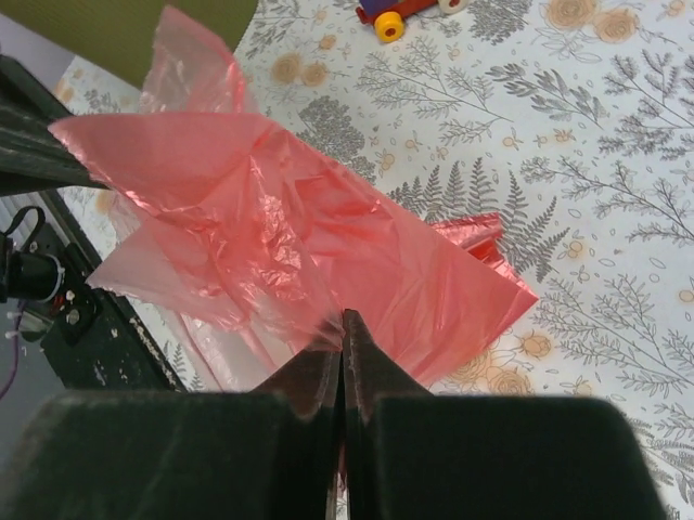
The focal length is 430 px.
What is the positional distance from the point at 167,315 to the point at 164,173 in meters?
0.389

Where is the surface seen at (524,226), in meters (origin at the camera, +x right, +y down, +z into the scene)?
(0.146, -0.031, 0.350)

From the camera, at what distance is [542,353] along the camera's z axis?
0.328 m

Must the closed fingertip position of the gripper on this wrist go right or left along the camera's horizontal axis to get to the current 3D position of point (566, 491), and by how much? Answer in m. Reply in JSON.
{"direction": "right", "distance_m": 0.017}

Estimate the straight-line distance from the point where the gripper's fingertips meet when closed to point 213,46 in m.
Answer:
0.114

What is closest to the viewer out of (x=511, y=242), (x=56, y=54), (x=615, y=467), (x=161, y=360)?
(x=615, y=467)

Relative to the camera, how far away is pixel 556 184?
0.345m

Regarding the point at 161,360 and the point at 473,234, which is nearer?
the point at 473,234

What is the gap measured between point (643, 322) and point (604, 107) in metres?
0.172

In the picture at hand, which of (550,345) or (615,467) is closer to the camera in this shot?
(615,467)

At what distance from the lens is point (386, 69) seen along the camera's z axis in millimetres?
429

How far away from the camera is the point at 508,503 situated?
2.9 centimetres

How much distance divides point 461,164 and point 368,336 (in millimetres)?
301

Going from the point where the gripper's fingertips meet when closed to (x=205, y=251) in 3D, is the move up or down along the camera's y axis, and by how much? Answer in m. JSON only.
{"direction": "up", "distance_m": 0.023}

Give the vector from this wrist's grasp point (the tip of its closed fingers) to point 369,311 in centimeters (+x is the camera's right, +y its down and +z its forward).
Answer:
(1.0, 0.0, 2.1)

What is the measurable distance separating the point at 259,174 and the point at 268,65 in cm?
41.7

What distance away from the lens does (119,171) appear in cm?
12.3

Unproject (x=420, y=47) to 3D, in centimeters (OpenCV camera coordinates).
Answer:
(7.2, -21.5, 41.8)

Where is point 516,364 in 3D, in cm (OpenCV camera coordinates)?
(13.4, 7.9, 33.5)

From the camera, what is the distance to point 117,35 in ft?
1.361

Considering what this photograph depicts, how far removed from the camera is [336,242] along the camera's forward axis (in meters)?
0.162

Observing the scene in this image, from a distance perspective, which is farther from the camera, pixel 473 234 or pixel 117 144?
pixel 473 234

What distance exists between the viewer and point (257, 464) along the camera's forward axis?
0.103ft

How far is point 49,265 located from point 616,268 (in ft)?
2.098

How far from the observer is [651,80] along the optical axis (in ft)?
1.083

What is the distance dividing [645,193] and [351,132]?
0.857 feet

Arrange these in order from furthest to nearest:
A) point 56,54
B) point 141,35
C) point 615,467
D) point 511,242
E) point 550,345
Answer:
point 56,54 → point 141,35 → point 511,242 → point 550,345 → point 615,467
